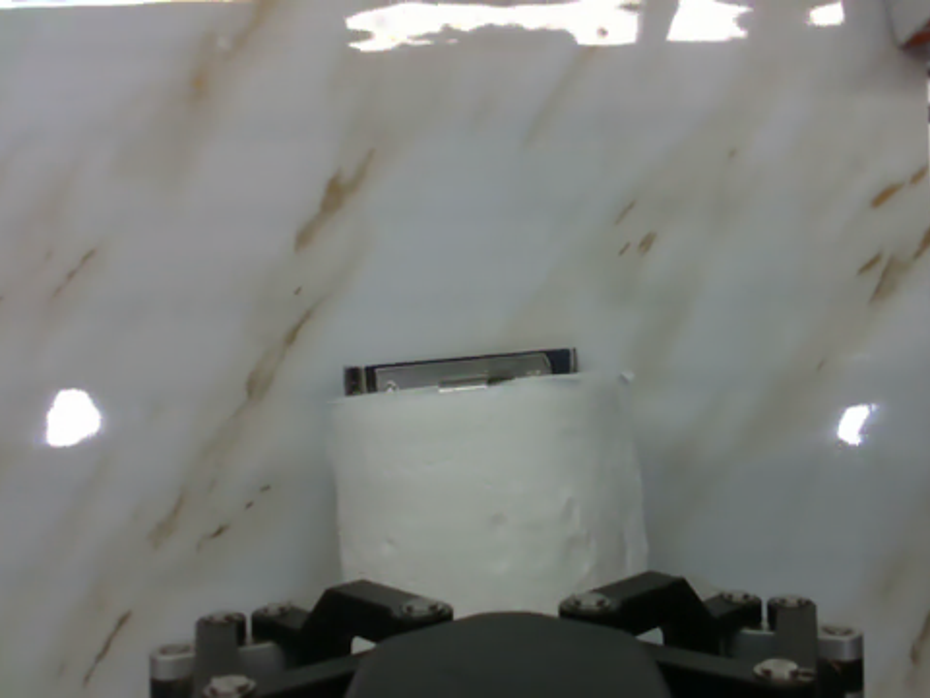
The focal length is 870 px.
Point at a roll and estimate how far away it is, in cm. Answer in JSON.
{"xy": [487, 475], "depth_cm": 27.9}
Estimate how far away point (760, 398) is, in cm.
39.1
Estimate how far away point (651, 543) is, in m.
0.389
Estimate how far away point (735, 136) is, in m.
0.398
